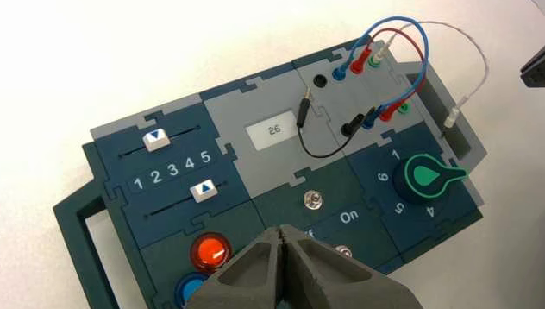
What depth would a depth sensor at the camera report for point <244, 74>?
42.7 cm
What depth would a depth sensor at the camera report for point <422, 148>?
38.1 cm
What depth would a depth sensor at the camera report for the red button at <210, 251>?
29.0 cm
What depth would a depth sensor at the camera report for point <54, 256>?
31.1 cm
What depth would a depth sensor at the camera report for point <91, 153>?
30.3 cm
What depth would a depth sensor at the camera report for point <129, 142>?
31.5 cm
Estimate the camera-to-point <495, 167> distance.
49.5 cm
